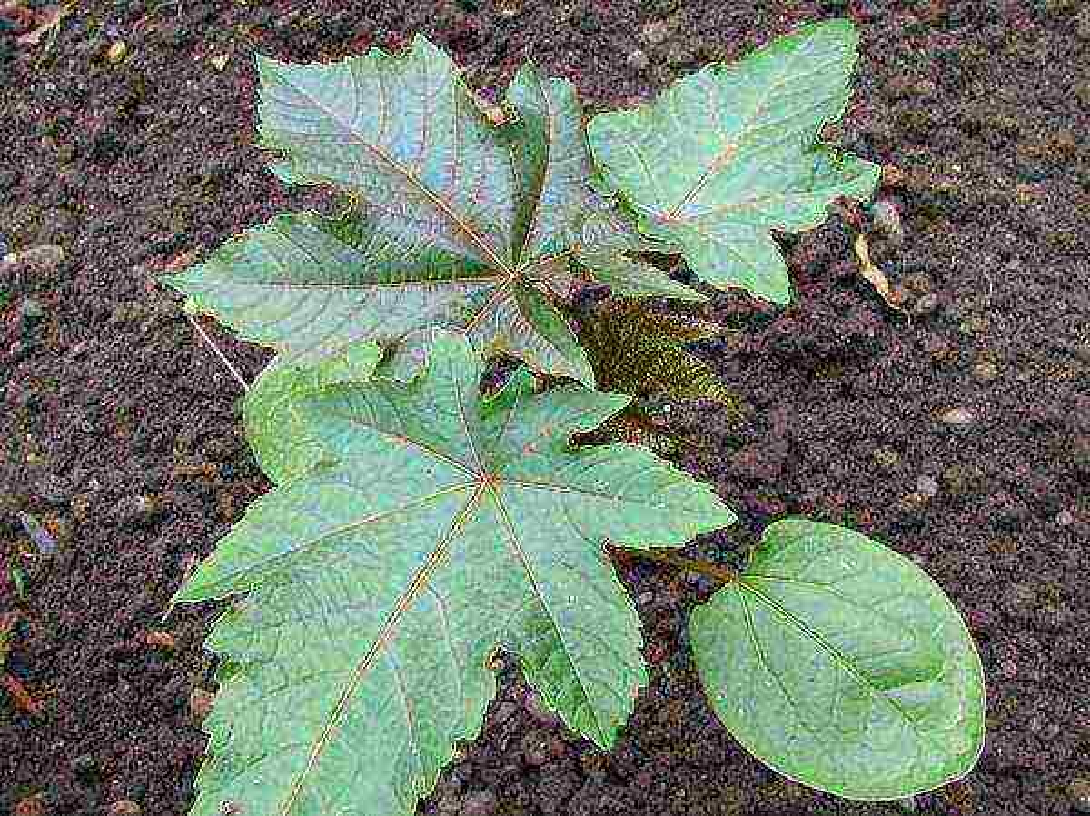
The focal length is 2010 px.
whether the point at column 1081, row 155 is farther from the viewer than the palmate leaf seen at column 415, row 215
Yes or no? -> Yes
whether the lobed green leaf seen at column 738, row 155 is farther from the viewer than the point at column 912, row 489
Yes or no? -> No
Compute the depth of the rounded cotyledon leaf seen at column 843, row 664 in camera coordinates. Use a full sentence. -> The depth of the rounded cotyledon leaf seen at column 843, row 664 is 46.5 centimetres.
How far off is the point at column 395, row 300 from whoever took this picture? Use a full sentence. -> The point at column 395, row 300 lies at roughly 46.1 centimetres from the camera.
